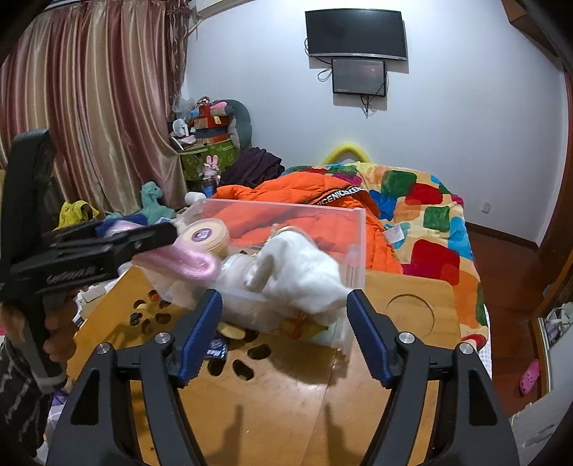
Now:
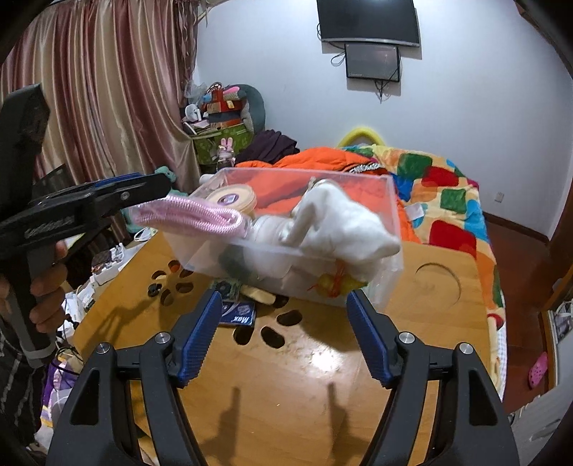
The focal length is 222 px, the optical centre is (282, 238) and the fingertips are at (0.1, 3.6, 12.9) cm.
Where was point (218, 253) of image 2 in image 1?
[193, 288]
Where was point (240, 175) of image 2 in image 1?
[215, 206]
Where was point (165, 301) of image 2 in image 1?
[146, 330]
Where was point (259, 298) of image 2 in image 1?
[229, 334]
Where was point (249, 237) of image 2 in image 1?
[219, 280]
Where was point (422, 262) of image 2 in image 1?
[394, 294]
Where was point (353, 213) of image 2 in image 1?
[312, 264]
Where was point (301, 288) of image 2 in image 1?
[269, 324]
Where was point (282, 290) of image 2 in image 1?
[252, 325]
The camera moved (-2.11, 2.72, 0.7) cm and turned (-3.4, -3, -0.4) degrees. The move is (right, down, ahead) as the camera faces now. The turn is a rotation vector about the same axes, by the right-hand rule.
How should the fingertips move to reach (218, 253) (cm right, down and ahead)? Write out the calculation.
Same point in image 1: (193, 288)
Lens distortion: too large to triangulate
Depth ≈ 21.8 cm
Right of the camera ≈ -6.4 cm
Down from the camera ≈ 1.6 cm
From the fingertips = (right, down, depth) - fingertips = (-6.4, 1.6, 21.8) - (0.1, 3.6, 12.9) = (-6.5, -2.0, 8.9) cm
Between the fingers? no
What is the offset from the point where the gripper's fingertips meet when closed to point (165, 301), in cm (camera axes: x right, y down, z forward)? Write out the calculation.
Same point in image 1: (146, 330)
Lens distortion: too large to triangulate
Depth ≈ 24.0 cm
Right of the camera ≈ -14.4 cm
Down from the camera ≈ 7.8 cm
From the fingertips = (right, down, depth) - fingertips = (-14.4, 7.8, 24.0) - (0.1, 3.6, 12.9) = (-14.5, 4.2, 11.1) cm
Between the fingers? no
